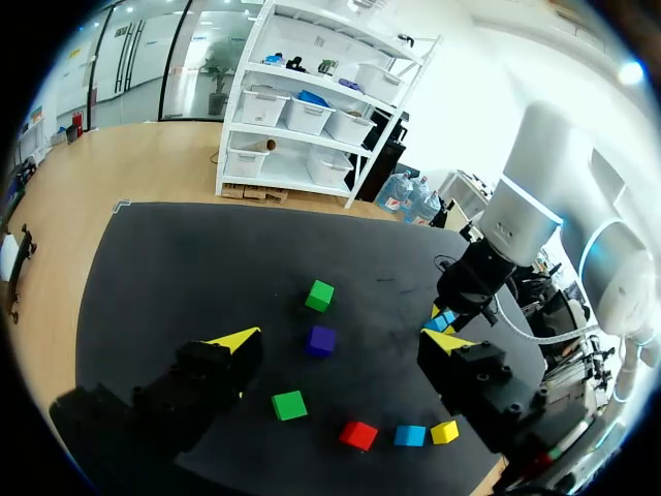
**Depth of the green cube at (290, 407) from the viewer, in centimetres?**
The camera is 18.3 cm from the green cube at (290, 407).

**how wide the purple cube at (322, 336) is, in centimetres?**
3.4 cm, roughly.

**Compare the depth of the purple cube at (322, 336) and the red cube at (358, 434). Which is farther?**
I think the purple cube.

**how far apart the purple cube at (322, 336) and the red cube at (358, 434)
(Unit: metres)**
roughly 0.134 m

